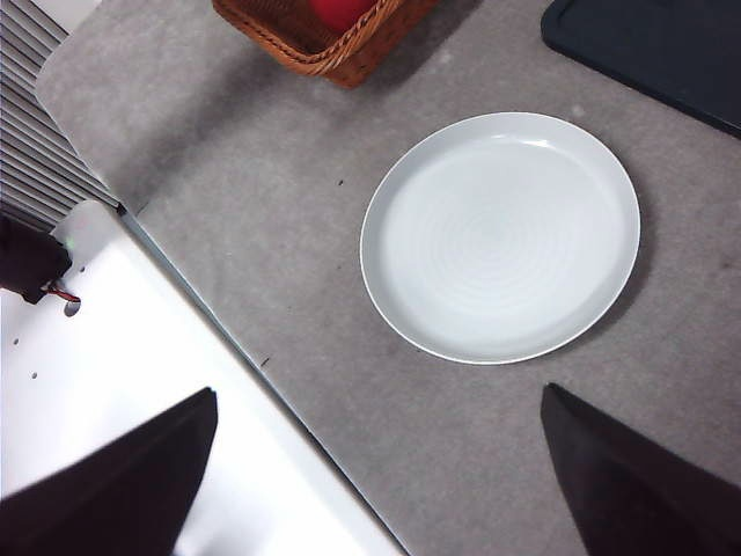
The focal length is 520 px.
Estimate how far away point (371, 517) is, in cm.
33.5
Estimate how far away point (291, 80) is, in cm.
50.3
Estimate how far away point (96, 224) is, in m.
0.52
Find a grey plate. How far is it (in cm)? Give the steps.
Pixel: (500, 238)
Opposite edges: (367, 291), (633, 185)
Span in pixels = sqrt((633 - 367)^2 + (291 - 185)^2) = 286 px
Real span ≈ 18.6 cm
Depth = focal length * real span / span in pixels = 520 * 18.6 / 286 = 33.8 cm
